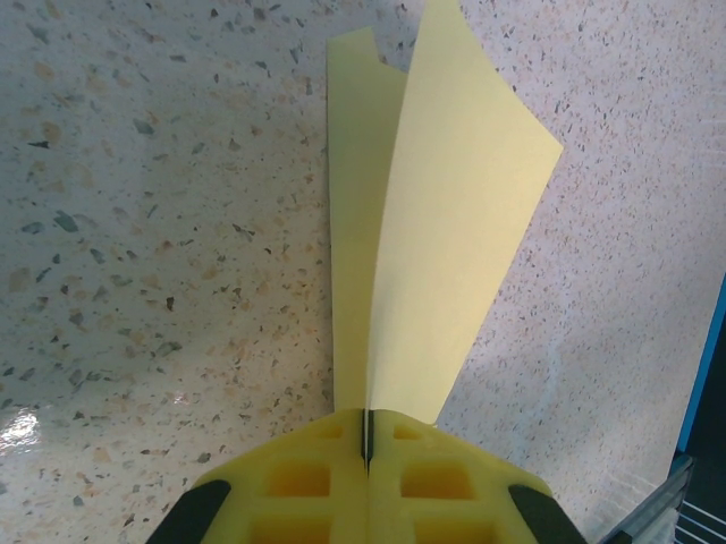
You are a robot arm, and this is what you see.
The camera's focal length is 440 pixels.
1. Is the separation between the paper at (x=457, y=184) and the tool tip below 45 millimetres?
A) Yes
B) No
B) No
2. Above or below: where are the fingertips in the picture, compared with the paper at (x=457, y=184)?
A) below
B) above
A) below
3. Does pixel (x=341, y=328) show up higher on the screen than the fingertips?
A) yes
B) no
A) yes
